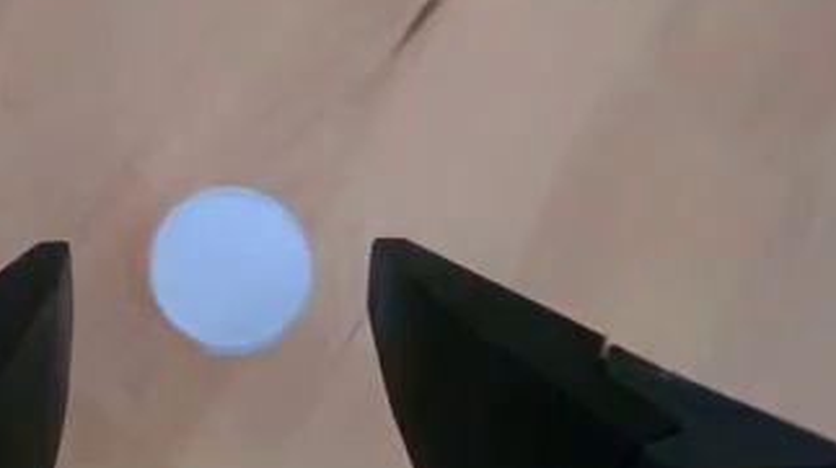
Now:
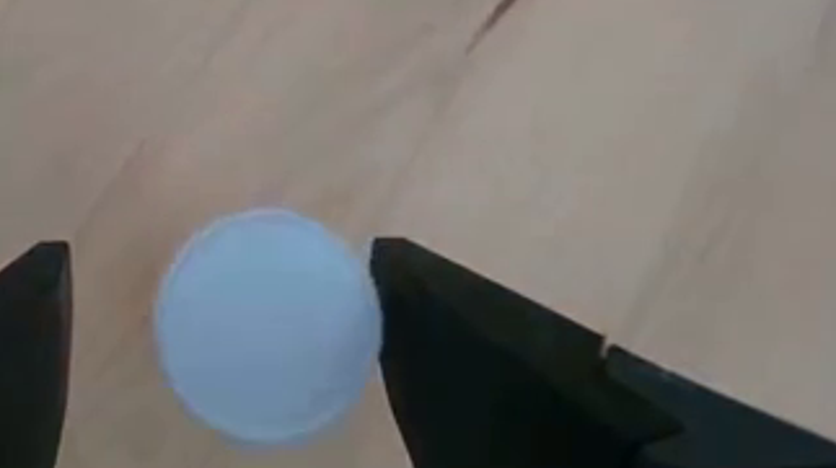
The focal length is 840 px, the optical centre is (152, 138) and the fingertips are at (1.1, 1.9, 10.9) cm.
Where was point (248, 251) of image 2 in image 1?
[218, 217]
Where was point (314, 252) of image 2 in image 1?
[268, 214]
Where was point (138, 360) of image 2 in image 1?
[135, 312]
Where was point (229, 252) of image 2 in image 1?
[203, 218]
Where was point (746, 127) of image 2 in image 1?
[605, 121]
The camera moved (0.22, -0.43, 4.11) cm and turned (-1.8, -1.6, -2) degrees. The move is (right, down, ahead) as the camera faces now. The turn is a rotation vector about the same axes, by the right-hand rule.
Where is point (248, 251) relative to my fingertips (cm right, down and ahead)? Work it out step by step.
Same point in image 1: (218, 217)
Lens distortion: small
Corrected for the turn = (218, 217) rotated by (1.8, 1.6, 2) degrees = (239, 193)
Shift in y = 193 - 251 = -58 px
Pixels from centre = 193 - 138 = 55 px
Depth = (focal length × move down - pixels from centre × move ahead) / shift = (840 × (-0.43) - 55 × 4.11) / (-58) = (-361.2 - 226.05) / (-58) = -587.25 / (-58) = 10.1 cm
Right of the camera = (x - centre x) × depth / focal length = (248 - 152) × 10.1 / 840 = 1.2 cm
Down from the camera = (y - centre y) × depth / focal length = (251 - 138) × 10.1 / 840 = 1.4 cm
From the fingertips = (right, down, depth) - fingertips = (1.2, 1.4, 10.1) - (1.1, 1.9, 10.9) = (0.1, -0.5, -0.8) cm
If I closed now, would that point be between the fingertips? yes
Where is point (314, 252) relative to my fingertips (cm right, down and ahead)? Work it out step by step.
Same point in image 1: (268, 214)
Lens distortion: small
Corrected for the turn = (268, 214) rotated by (1.8, 1.6, 2) degrees = (289, 192)
Shift in y = 192 - 252 = -60 px
Pixels from centre = 192 - 138 = 54 px
Depth = (focal length × move down - pixels from centre × move ahead) / shift = (840 × (-0.43) - 54 × 4.11) / (-60) = (-361.2 - 221.94) / (-60) = -583.14 / (-60) = 9.7 cm
Right of the camera = (x - centre x) × depth / focal length = (314 - 152) × 9.7 / 840 = 1.9 cm
Down from the camera = (y - centre y) × depth / focal length = (252 - 138) × 9.7 / 840 = 1.3 cm
From the fingertips = (right, down, depth) - fingertips = (1.9, 1.3, 9.7) - (1.1, 1.9, 10.9) = (0.8, -0.6, -1.2) cm
If I closed now, would that point be between the fingertips? yes
